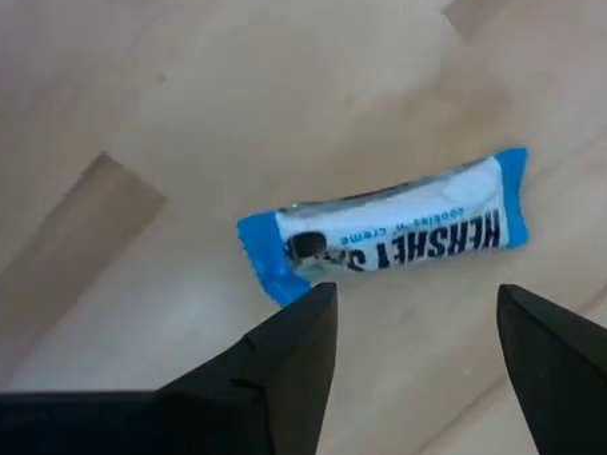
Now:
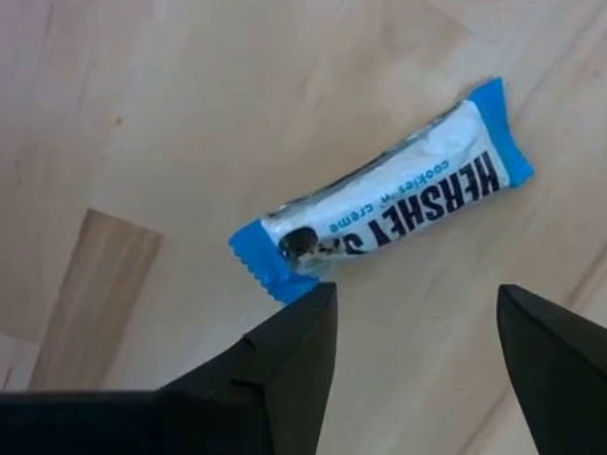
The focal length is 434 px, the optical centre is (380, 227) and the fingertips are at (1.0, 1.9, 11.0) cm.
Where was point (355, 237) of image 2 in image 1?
[361, 254]
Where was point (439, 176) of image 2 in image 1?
[452, 220]
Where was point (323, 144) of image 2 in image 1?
[352, 159]
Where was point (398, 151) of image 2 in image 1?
[418, 185]
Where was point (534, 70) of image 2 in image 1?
[555, 150]
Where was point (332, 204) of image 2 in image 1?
[349, 218]
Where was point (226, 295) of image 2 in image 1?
[211, 273]
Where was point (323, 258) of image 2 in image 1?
[324, 265]
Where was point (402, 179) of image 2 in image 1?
[418, 213]
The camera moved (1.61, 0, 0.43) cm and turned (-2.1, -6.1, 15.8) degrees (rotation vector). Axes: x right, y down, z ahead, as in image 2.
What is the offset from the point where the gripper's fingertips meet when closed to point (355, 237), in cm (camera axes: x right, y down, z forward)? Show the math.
Match in image 1: (361, 254)
Lens distortion: small
Without the rotation = (361, 254) rotated by (2.1, 6.1, -15.8) degrees = (413, 236)
Disparity in x = 413 - 355 = 58 px
Pixels from centre = 413 - 380 = 33 px
Depth = (focal length * move right - pixels from centre * move ahead) / disparity = (434 * 1.61 - 33 * 0.43) / 58 = (698.74 - 14.19) / 58 = 684.55 / 58 = 11.8 cm
Right of the camera = (x - centre x) * depth / focal length = (355 - 380) * 11.8 / 434 = -0.7 cm
Down from the camera = (y - centre y) * depth / focal length = (237 - 227) * 11.8 / 434 = 0.3 cm
Offset = (right, down, depth) - fingertips = (-0.7, 0.3, 11.8) - (1.0, 1.9, 11.0) = (-1.7, -1.6, 0.8) cm
If I closed now, would that point be between the fingertips? maybe
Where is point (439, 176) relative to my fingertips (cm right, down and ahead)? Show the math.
Match in image 1: (452, 220)
Lens distortion: small
Without the rotation = (452, 220) rotated by (2.1, 6.1, -15.8) degrees = (493, 178)
Disparity in x = 493 - 439 = 54 px
Pixels from centre = 493 - 380 = 113 px
Depth = (focal length * move right - pixels from centre * move ahead) / disparity = (434 * 1.61 - 113 * 0.43) / 54 = (698.74 - 48.59) / 54 = 650.15 / 54 = 12.0 cm
Right of the camera = (x - centre x) * depth / focal length = (439 - 380) * 12.0 / 434 = 1.6 cm
Down from the camera = (y - centre y) * depth / focal length = (176 - 227) * 12.0 / 434 = -1.4 cm
Offset = (right, down, depth) - fingertips = (1.6, -1.4, 12.0) - (1.0, 1.9, 11.0) = (0.6, -3.3, 1.0) cm
If I closed now, would that point be between the fingertips? no
